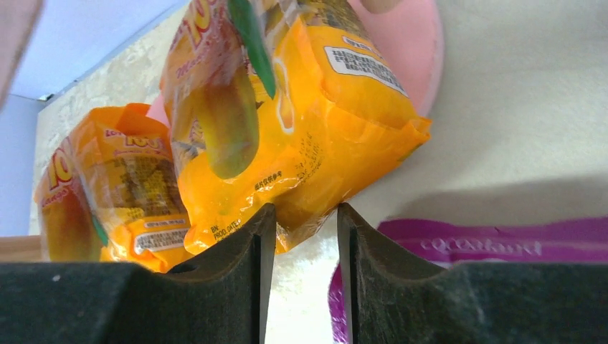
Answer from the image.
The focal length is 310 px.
With respect to the gripper tips, the lateral displacement of the orange candy bag seen at x=123, y=160 is 5 inches to the left.
The purple bag seen at x=566, y=241 lies roughly 5 inches from the fingertips.
Along the camera's viewing axis, the orange candy bag seen at x=123, y=160 is 9 inches out.
